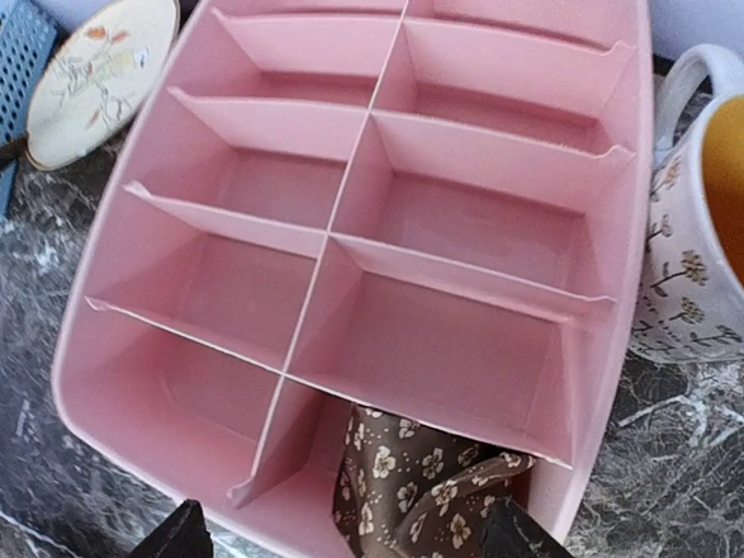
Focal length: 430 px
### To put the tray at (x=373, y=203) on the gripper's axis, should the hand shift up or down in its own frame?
In the gripper's own frame, the vertical direction toward the tray at (x=373, y=203) is up.

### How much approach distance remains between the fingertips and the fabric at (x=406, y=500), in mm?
Around 36 millimeters forward.

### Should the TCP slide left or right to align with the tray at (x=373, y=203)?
I'd say right.

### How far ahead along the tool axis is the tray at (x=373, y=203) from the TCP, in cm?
Approx. 15.4 centimeters.

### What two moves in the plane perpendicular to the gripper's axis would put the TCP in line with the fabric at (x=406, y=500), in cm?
It's 2.1 centimeters to the right and 3.5 centimeters down.

